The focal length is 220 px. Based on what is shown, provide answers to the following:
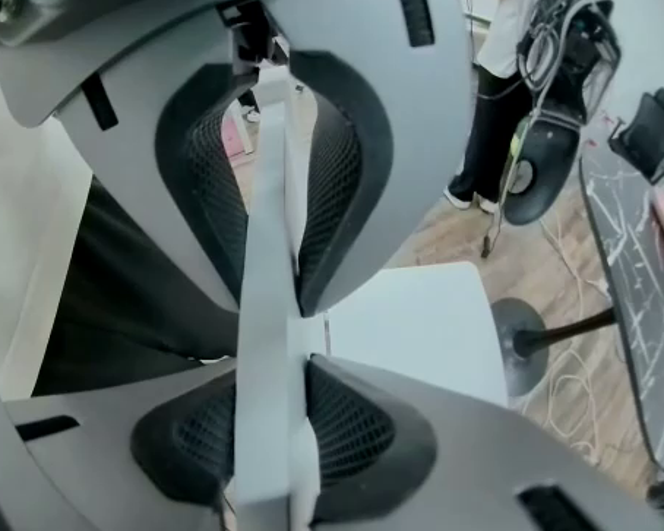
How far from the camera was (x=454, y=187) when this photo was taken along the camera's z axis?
3.931 feet

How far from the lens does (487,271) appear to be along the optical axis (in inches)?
39.93

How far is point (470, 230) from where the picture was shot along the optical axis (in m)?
1.106

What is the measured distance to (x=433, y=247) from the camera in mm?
1064

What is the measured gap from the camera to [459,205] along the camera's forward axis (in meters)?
1.173
